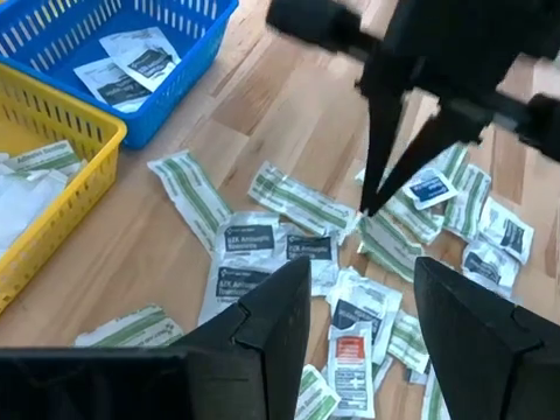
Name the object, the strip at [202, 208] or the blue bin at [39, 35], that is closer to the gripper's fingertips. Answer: the strip
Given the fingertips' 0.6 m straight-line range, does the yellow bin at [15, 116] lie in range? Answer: yes
